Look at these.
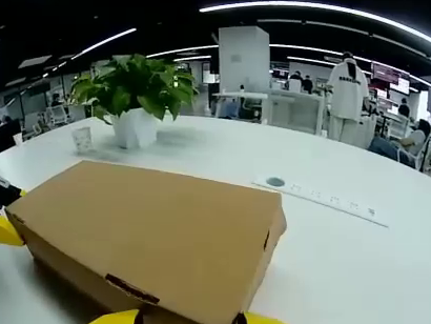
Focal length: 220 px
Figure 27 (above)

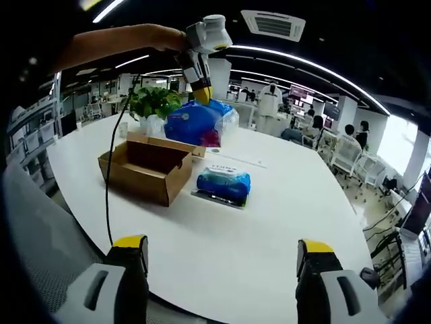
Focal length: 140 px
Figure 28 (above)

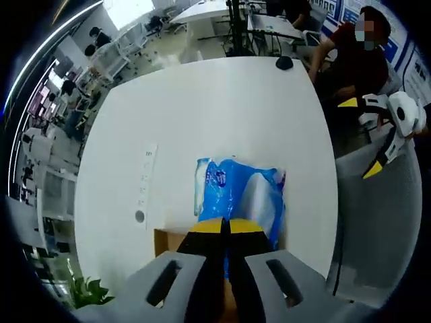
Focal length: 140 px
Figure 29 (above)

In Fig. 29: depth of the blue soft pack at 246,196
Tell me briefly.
Roughly 4.8 inches.

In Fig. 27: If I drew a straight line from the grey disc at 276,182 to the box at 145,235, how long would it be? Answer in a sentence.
The distance is about 13.9 inches.

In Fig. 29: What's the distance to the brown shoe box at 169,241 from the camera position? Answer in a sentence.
It's about 12.8 inches away.

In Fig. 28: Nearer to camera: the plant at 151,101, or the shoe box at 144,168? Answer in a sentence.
I'd say the shoe box.

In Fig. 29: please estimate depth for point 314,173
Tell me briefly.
Estimated at 13.2 inches.

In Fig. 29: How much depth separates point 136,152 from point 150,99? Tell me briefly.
Approximately 3.2 inches.

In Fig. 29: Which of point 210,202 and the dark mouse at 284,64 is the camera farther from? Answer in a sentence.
I think the dark mouse at 284,64.

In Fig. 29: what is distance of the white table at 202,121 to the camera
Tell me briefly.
17.5 inches or so.

